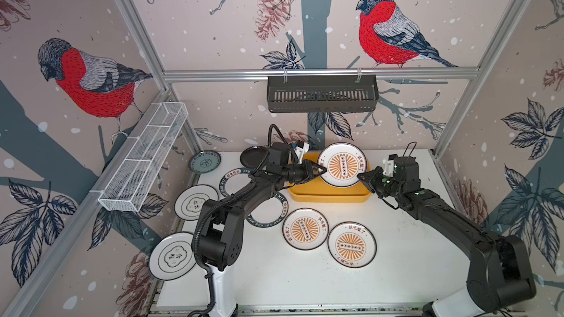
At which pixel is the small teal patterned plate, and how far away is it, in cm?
(206, 160), 120.3 cm
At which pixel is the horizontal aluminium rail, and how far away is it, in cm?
(270, 72), 96.6 cm
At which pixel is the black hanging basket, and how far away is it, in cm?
(295, 96), 107.5 cm
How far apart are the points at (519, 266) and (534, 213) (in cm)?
39.3
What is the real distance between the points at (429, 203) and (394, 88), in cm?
58.9
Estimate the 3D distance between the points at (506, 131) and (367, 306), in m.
0.730
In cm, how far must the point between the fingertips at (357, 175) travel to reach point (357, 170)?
1.9
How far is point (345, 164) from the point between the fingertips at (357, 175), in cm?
6.0
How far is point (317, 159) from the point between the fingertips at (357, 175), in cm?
15.4
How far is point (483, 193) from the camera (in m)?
0.945
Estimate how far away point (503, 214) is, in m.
0.845
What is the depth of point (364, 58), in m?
0.925
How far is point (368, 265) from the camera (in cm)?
86.2
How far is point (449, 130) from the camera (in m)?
1.142
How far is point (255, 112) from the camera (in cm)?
109.4
